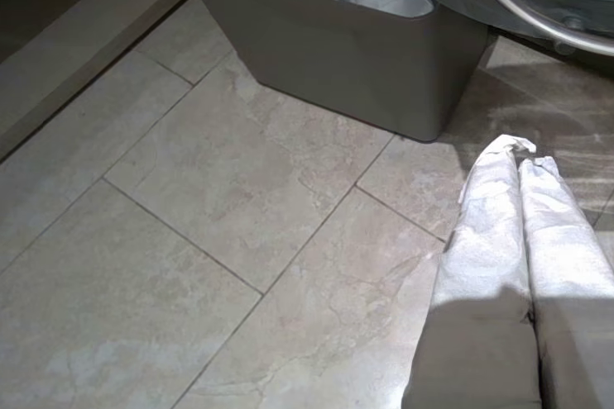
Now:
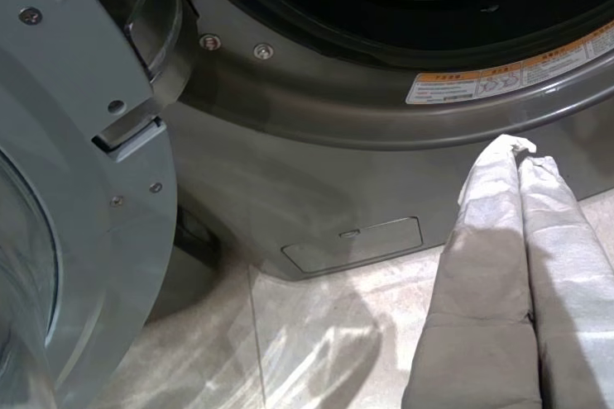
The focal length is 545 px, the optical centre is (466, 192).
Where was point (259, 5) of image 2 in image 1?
out of view
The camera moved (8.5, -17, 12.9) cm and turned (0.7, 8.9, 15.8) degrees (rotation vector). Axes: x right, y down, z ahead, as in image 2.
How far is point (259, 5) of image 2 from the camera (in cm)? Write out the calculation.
Match in image 1: out of view, so can't triangulate
Depth by eye ≈ 36.2 cm
